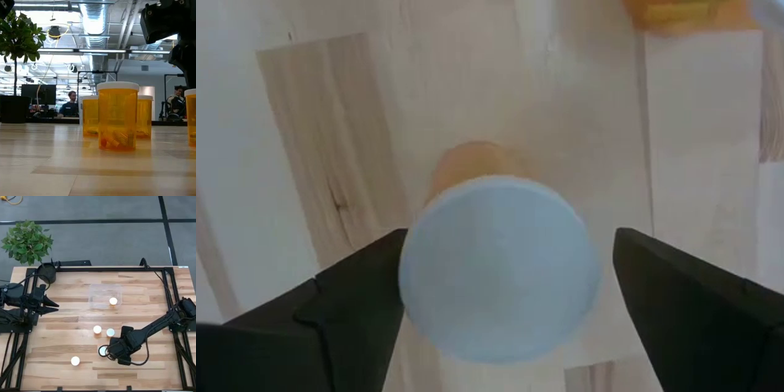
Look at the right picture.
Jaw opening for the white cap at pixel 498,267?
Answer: 4.4 cm.
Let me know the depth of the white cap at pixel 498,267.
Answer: 8.6 cm.
